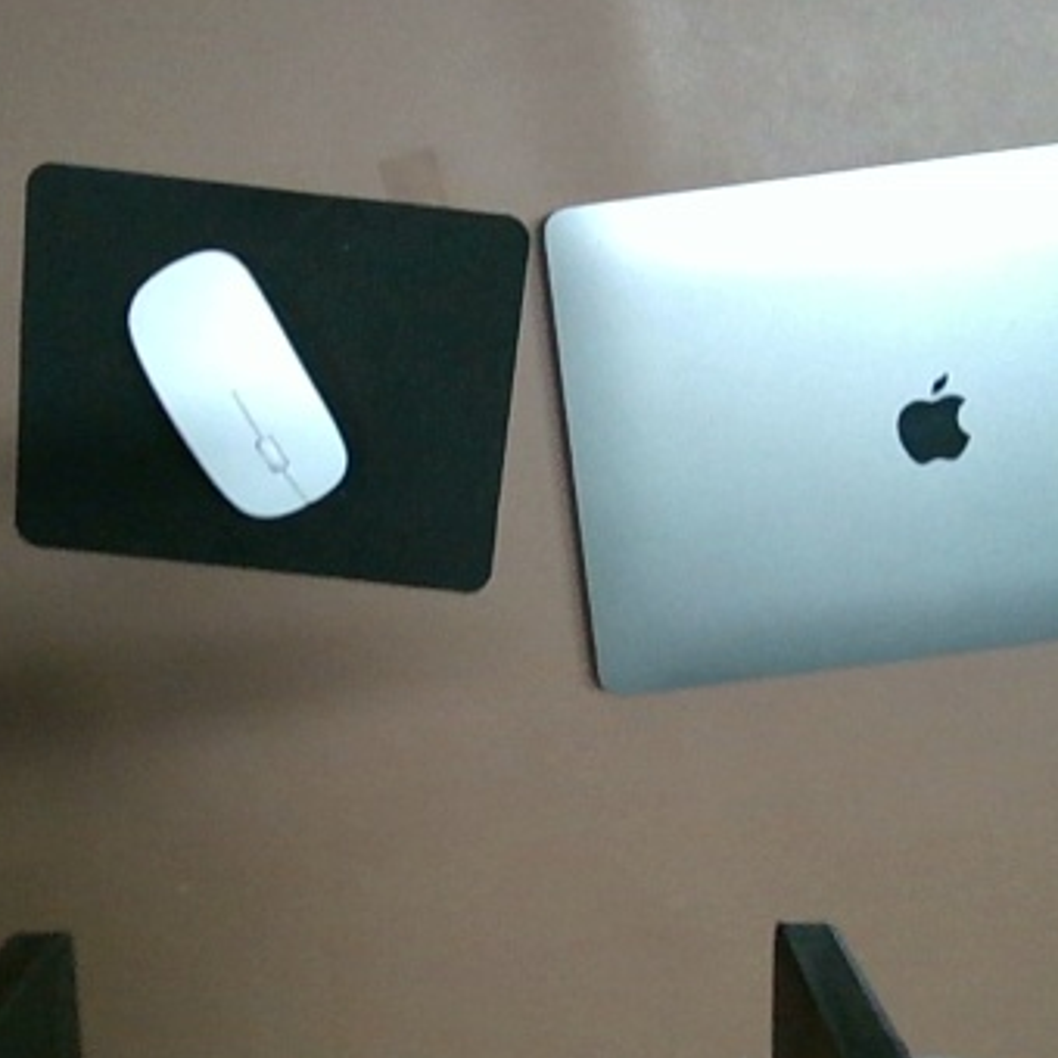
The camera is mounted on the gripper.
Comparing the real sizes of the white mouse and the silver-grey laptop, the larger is the silver-grey laptop.
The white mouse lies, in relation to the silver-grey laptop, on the left side of it in the image.
